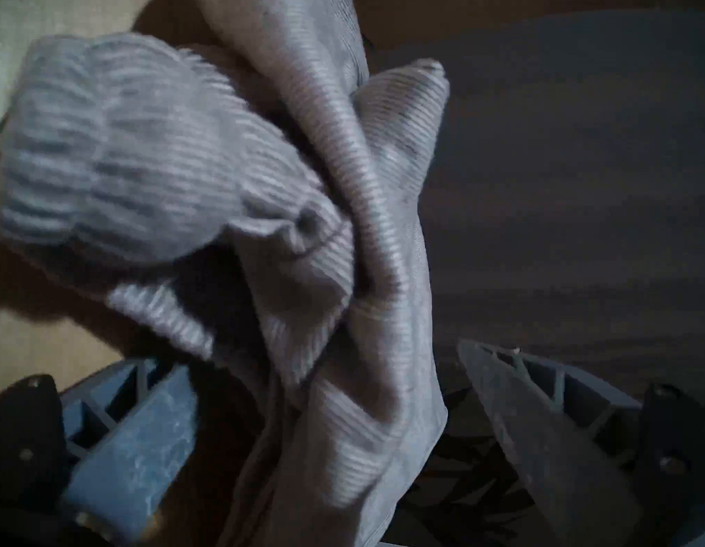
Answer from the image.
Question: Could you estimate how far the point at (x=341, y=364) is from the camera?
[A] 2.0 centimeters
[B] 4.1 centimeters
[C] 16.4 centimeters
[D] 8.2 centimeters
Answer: D

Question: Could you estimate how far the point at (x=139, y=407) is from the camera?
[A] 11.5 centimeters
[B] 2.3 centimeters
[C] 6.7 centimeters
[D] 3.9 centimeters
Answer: C

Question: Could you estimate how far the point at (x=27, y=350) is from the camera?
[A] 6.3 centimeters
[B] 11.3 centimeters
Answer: A

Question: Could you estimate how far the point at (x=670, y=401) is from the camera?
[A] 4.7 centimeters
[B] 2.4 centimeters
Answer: A

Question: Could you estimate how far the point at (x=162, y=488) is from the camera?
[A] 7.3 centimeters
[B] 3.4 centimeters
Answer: A

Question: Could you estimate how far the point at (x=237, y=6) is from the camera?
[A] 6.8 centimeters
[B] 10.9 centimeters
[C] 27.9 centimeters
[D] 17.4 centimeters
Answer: A

